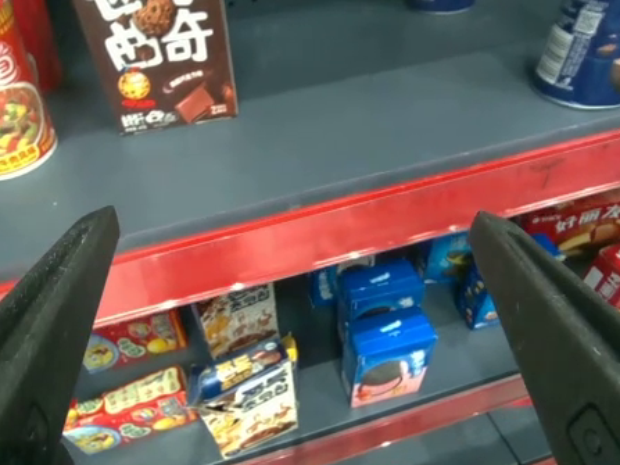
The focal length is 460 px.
Input: For a two-finger grasp, how wide is the blue cookie pack at 391,339? [cm] Round it.
Output: 12 centimeters
Input: Say which is more distant from the camera: the cookie box at 139,410 or the blue can at 613,28.
Output: the cookie box
